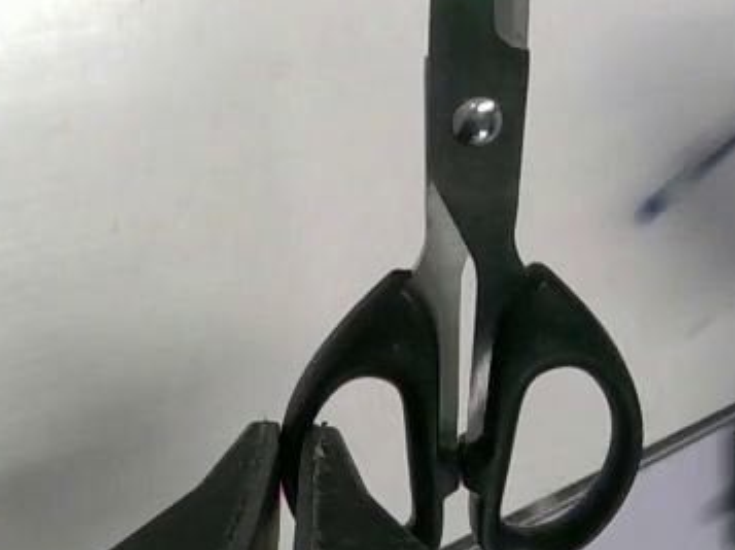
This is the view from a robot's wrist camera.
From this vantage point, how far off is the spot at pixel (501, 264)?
Roughly 13.3 centimetres from the viewpoint.
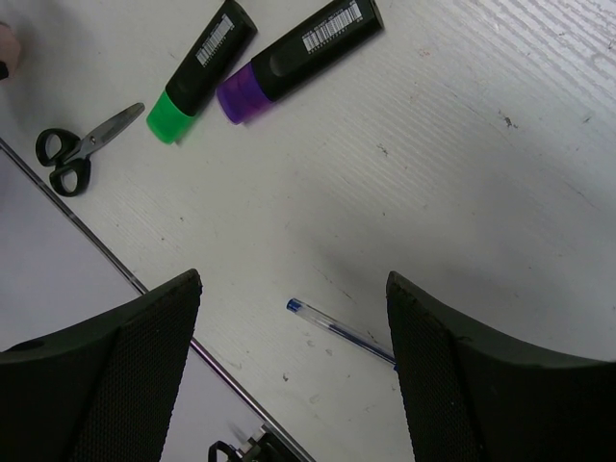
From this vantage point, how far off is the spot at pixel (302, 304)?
Roughly 27.3 centimetres from the viewpoint.
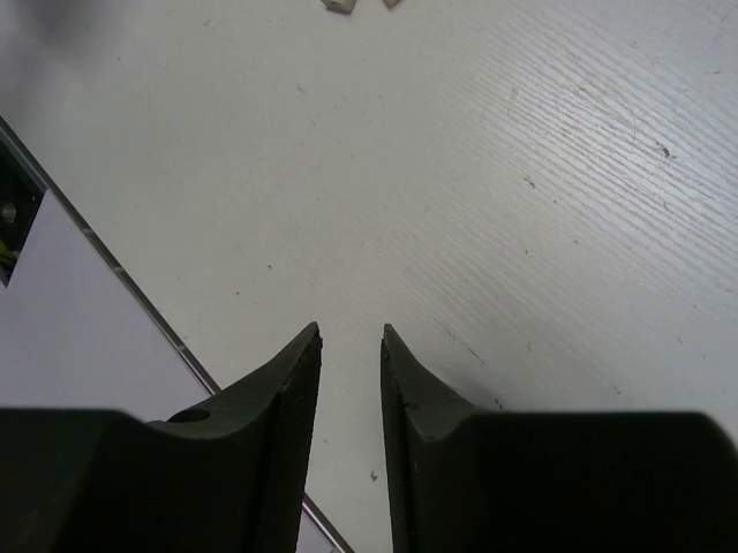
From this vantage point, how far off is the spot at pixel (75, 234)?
Roughly 40.5 centimetres from the viewpoint.
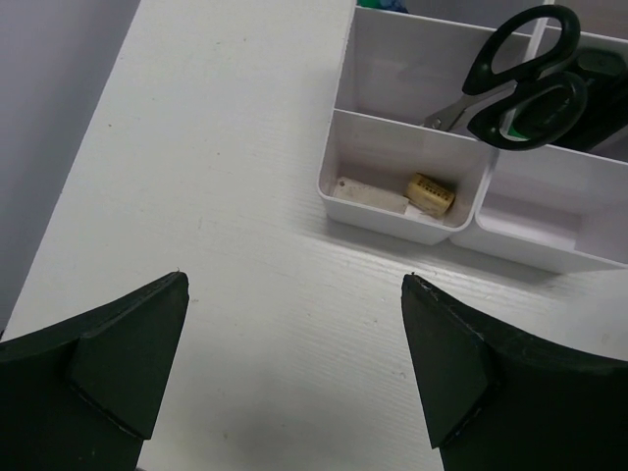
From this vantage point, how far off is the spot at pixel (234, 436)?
Roughly 29.1 centimetres from the viewpoint.
